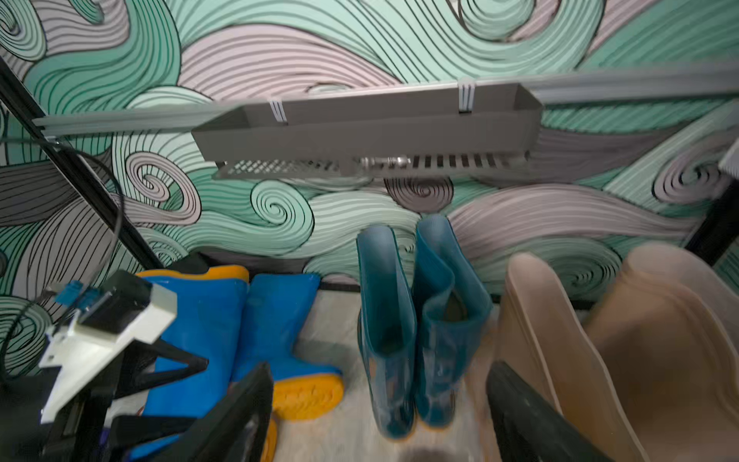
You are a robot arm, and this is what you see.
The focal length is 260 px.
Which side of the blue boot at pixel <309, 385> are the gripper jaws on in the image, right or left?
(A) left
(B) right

B

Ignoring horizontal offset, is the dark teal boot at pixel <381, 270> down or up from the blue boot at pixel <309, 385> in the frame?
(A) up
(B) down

A

